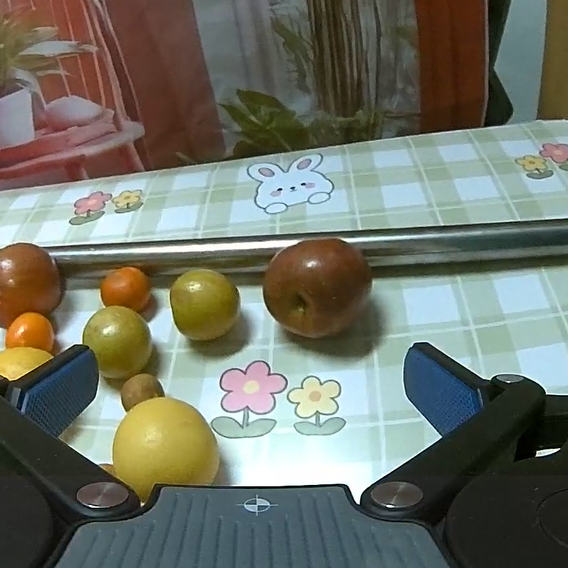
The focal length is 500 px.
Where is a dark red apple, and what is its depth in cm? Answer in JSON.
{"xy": [316, 284], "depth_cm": 28.7}
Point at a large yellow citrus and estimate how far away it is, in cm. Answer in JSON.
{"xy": [164, 441], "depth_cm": 22.6}
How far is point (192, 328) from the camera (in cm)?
31.3
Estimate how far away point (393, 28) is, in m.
0.592
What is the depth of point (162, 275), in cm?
37.6
